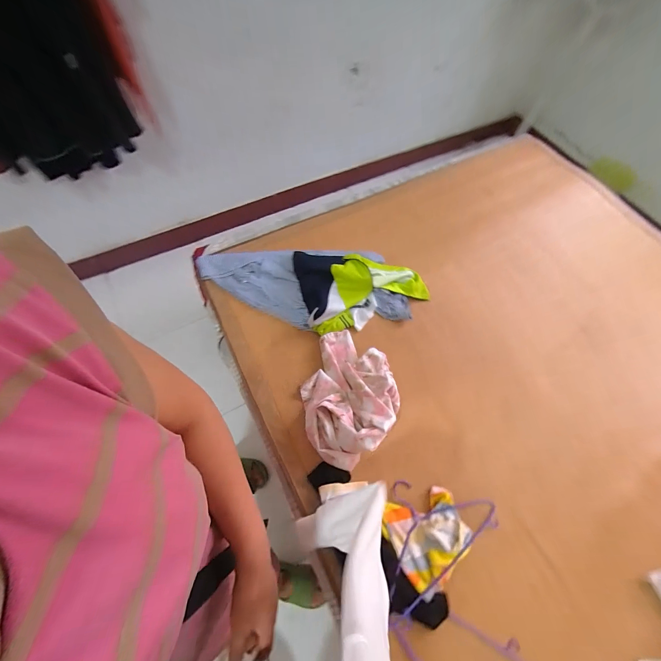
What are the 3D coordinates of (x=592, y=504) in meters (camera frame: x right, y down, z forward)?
(0.699, 0.464, 0.783)

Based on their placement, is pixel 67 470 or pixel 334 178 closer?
pixel 67 470

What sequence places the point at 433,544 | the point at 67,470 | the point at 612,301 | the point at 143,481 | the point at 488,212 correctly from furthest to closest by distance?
the point at 488,212 > the point at 612,301 > the point at 433,544 > the point at 143,481 > the point at 67,470

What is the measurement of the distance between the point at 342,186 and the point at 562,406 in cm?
157.4

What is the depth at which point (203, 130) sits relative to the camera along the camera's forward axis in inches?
41.07

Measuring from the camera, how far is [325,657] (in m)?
0.878

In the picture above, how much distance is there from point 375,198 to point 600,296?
0.872m

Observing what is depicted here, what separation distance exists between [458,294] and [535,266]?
34.4 centimetres

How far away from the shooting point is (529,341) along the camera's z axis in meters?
0.983

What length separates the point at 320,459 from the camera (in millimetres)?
783

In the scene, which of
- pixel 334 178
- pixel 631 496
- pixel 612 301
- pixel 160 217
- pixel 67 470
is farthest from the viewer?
pixel 334 178

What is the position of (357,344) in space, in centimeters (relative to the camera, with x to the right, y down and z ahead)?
(9.0, 4.6, 96.4)

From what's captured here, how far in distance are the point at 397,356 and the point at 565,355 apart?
0.557 metres

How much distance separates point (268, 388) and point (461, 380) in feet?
1.934

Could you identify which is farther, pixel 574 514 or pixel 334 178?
pixel 334 178

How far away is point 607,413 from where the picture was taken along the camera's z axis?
90.6cm

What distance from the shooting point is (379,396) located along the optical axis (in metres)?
0.802

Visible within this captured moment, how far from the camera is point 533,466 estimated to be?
81.6 cm

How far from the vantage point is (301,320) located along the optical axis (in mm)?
965

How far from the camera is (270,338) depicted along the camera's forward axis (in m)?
0.946

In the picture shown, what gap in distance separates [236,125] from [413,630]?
150.7 cm

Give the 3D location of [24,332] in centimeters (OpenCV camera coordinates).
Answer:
(-18.1, 0.1, 17.4)
